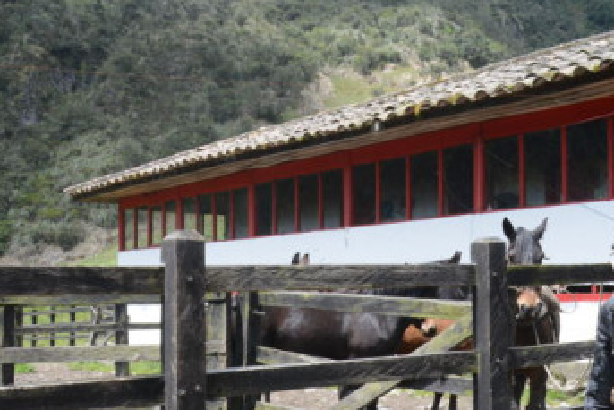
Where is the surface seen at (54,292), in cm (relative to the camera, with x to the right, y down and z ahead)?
(-92, 33, 283)

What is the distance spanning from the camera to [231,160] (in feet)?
52.1

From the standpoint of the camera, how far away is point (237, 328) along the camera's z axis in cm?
599

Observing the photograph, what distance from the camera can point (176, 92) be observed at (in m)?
60.5

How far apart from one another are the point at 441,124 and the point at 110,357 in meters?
7.17

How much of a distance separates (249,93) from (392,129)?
4758 cm

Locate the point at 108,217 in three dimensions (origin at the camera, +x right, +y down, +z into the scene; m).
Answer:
(-12.21, 0.84, 47.83)

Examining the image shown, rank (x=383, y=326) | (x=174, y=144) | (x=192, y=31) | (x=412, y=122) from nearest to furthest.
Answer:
1. (x=383, y=326)
2. (x=412, y=122)
3. (x=174, y=144)
4. (x=192, y=31)

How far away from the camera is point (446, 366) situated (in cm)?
385

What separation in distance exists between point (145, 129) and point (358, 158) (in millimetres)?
43281

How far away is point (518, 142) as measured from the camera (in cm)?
1184

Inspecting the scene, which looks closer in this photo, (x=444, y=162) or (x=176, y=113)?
(x=444, y=162)

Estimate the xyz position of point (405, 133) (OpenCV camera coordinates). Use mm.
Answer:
(1690, -1220, 12667)

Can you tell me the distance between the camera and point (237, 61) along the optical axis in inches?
2503

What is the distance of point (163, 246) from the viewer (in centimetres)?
302

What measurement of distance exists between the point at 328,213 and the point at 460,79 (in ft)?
12.9

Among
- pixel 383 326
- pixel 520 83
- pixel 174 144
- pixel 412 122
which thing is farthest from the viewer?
pixel 174 144

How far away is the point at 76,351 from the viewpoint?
6.12m

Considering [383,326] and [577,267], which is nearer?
[577,267]

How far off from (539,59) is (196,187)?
34.9 ft

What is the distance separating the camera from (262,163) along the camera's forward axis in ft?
52.5

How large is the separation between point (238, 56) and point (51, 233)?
25.0 metres

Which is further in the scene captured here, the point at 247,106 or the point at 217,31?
the point at 217,31
